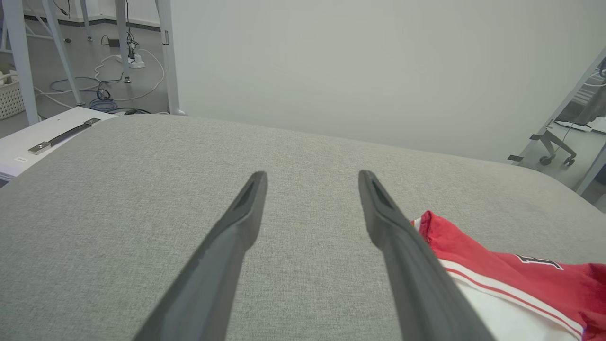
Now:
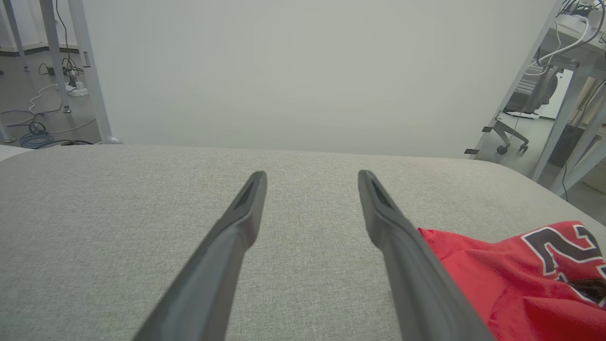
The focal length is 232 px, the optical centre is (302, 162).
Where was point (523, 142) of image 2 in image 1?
[570, 155]
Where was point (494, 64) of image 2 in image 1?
[554, 71]
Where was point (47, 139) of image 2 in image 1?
[111, 106]
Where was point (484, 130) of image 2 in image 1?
[531, 137]
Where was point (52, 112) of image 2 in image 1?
[114, 81]
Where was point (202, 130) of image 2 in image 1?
[258, 111]
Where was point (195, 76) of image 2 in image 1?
[259, 60]
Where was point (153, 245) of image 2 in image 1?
hidden
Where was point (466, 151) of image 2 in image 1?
[509, 157]
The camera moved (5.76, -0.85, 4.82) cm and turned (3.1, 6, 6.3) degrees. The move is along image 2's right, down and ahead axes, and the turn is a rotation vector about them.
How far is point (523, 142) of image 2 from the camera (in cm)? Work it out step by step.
In image 1: (570, 155)
Lens distortion: too large to triangulate
Depth by eye ≈ 193.1 cm
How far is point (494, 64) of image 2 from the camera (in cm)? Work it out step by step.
In image 1: (554, 71)
Lens distortion: too large to triangulate
Depth by eye ≈ 67.3 cm
